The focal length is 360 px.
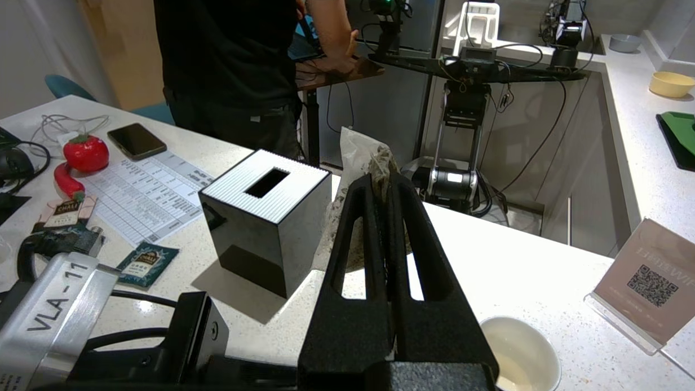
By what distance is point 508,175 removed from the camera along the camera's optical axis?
170.9 centimetres

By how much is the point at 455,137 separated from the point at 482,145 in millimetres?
161

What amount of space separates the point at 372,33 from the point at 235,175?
1.237m

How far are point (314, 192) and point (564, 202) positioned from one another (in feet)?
4.122

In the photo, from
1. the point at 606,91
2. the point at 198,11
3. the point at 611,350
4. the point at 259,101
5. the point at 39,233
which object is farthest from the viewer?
the point at 606,91

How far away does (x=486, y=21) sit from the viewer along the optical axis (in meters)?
1.312

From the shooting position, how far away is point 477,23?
1.322 meters

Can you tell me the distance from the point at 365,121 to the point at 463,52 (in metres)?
0.688

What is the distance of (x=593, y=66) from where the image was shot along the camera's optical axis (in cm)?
135.7

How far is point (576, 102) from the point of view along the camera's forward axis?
1.419m

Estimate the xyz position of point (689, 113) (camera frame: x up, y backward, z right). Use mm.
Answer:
(239, -1022, 988)

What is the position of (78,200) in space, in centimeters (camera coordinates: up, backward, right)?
(-0.9, -69.4, -52.9)

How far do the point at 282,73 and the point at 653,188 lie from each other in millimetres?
900

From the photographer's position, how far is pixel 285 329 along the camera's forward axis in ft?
1.631

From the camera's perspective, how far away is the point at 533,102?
1484 mm

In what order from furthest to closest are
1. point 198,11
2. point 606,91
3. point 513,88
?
point 513,88, point 606,91, point 198,11

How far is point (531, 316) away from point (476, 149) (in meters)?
0.940

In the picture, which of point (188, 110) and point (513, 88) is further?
point (513, 88)

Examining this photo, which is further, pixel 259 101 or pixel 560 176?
pixel 560 176

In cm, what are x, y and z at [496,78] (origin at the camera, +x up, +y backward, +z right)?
(40.7, -124.8, 51.8)

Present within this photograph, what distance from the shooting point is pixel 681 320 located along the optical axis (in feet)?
1.421

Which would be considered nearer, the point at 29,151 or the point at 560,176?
the point at 29,151

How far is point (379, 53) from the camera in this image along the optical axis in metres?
1.413
